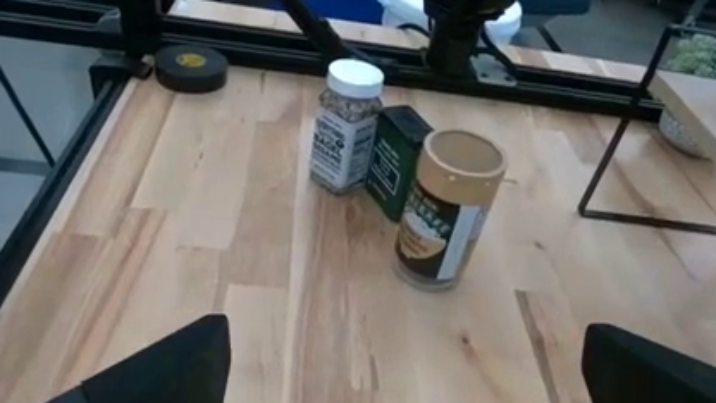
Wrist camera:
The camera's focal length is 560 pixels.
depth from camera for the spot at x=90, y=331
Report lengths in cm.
Approximately 35.0 centimeters.

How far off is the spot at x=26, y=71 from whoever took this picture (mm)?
Approximately 2210 millimeters.

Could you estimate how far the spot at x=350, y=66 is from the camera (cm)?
Approximately 46.4 centimeters.

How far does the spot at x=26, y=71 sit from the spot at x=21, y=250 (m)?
Approximately 2.169 meters.

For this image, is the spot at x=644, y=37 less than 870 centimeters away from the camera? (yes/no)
Yes.

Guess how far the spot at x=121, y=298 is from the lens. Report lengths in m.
Approximately 0.375 meters.

